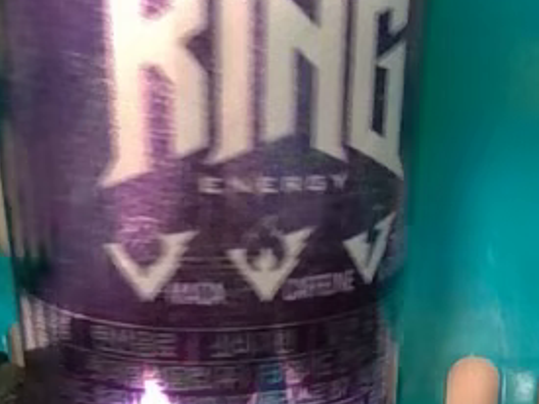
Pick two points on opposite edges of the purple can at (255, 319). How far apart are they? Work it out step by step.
True size: about 4.8 cm
Opposite edges: (22, 319), (391, 319)
Size in the image = 391 - 22 = 369 px
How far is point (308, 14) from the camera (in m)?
0.083
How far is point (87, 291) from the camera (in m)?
0.090
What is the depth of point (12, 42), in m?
0.085
